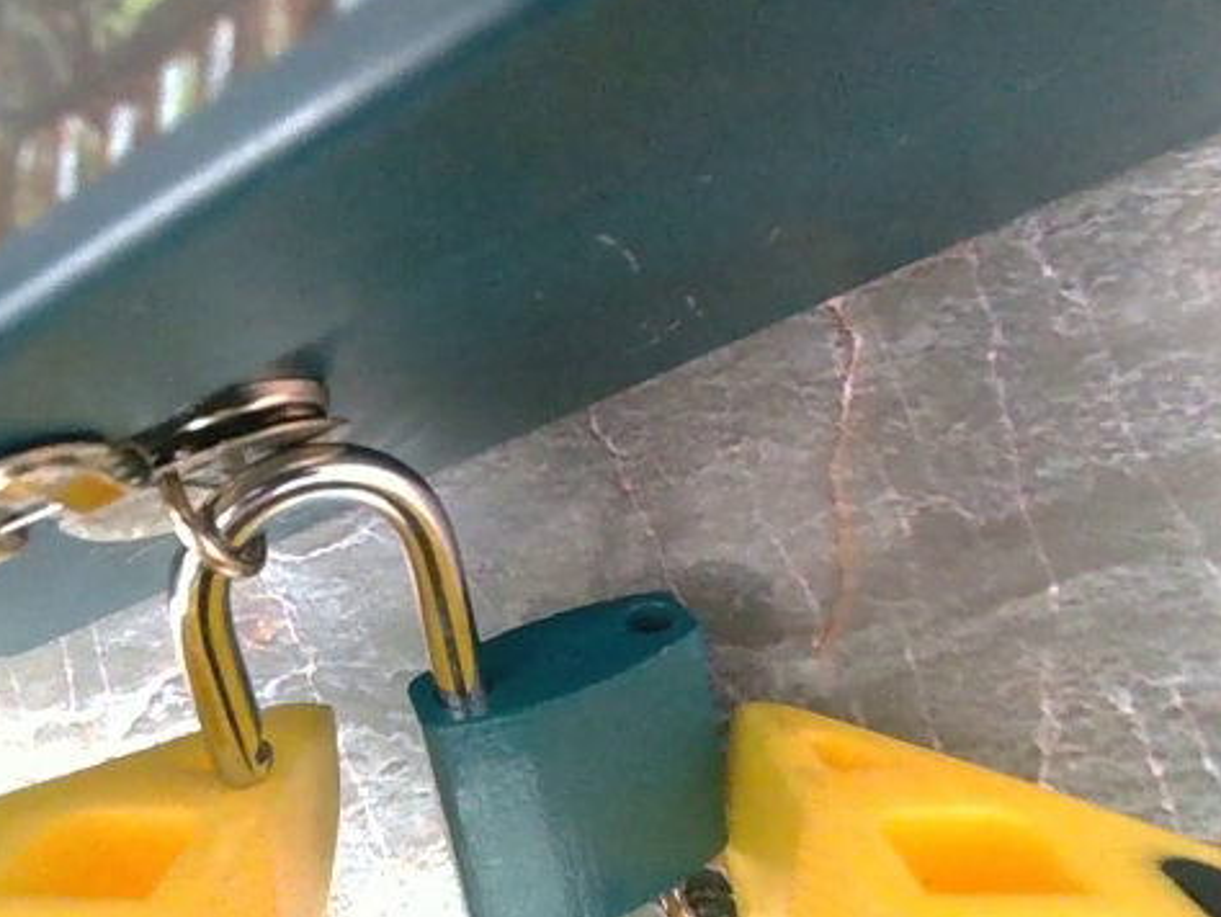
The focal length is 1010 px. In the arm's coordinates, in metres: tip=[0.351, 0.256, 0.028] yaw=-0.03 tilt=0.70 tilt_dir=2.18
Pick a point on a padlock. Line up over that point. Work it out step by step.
Padlock: pixel (570, 756)
Going straight down, the gripper lands at: (537, 751)
Gap right in the image ≈ 0.008 m
Gap up in the image ≈ 0.003 m
Image right, in the arm's axes = (cos(yaw), sin(yaw)) = (cos(-0.03), sin(-0.03)) = (1.000, -0.030)
Image up, in the arm's axes = (-sin(yaw), cos(yaw)) = (0.030, 1.000)
Move = gap right × image right + gap up × image up = 0.008 × (1.000, -0.030) + 0.003 × (0.030, 1.000) = (0.008, 0.003) m
Goal = tip + move = (0.351, 0.256) + (0.008, 0.003) = (0.359, 0.259) m
Distance to move = √(0.008² + 0.003²) = 0.009 m
Lined up before the move (within 0.02 m)? 0.009 < 0.02, so yes
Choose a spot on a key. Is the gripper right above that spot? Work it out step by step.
Key: pixel (707, 900)
Going straight down, the gripper lands at: (537, 751)
Gap right in the image ≈ 0.013 m
Gap up in the image ≈ -0.016 m
Image right, in the arm's axes = (cos(yaw), sin(yaw)) = (cos(-0.03), sin(-0.03)) = (1.000, -0.030)
Image up, in the arm's axes = (-sin(yaw), cos(yaw)) = (0.030, 1.000)
Move = gap right × image right + gap up × image up = 0.013 × (1.000, -0.030) + (-0.016) × (0.030, 1.000) = (0.013, -0.016) m
Goal = tip + move = (0.351, 0.256) + (0.013, -0.016) = (0.364, 0.240) m
Distance to move = √(0.013² + (-0.016)²) = 0.021 m
Lined up (within 0.02 m)? 0.021 ≥ 0.02, so no
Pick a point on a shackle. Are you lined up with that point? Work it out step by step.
Shackle: pixel (343, 485)
Going straight down, the gripper lands at: (537, 751)
Gap right in the image ≈ -0.002 m
Gap up in the image ≈ 0.025 m
Image right, in the arm's axes = (cos(yaw), sin(yaw)) = (cos(-0.03), sin(-0.03)) = (1.000, -0.030)
Image up, in the arm's axes = (-sin(yaw), cos(yaw)) = (0.030, 1.000)
Move = gap right × image right + gap up × image up = -0.002 × (1.000, -0.030) + 0.025 × (0.030, 1.000) = (-0.001, 0.025) m
Goal = tip + move = (0.351, 0.256) + (-0.001, 0.025) = (0.350, 0.281) m
Distance to move = √((-0.001)² + 0.025²) = 0.025 m
Lined up (within 0.02 m)? 0.025 ≥ 0.02, so no
